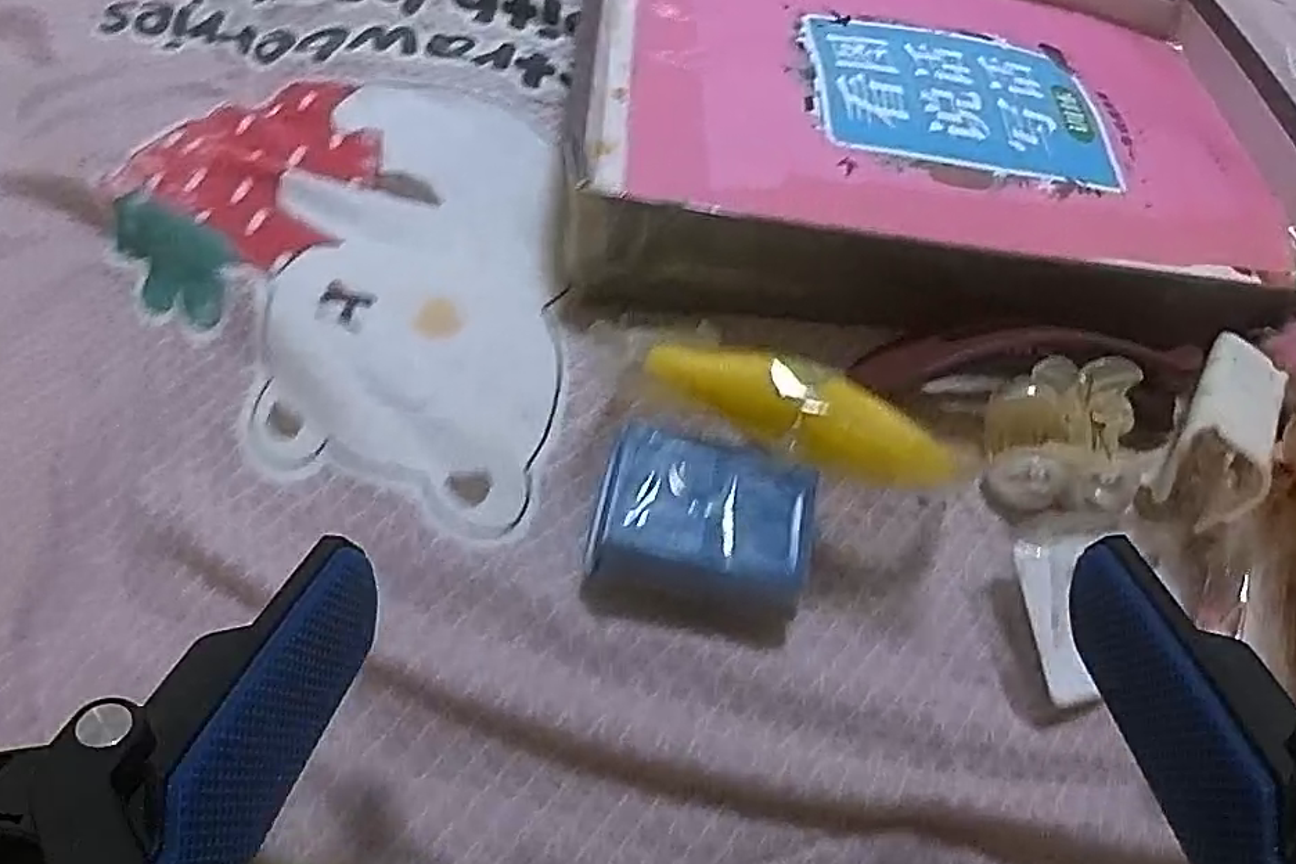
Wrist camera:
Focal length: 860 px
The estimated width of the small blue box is 0.043 meters.
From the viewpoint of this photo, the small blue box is 0.165 meters away.
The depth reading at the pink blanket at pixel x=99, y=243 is 0.199 meters.
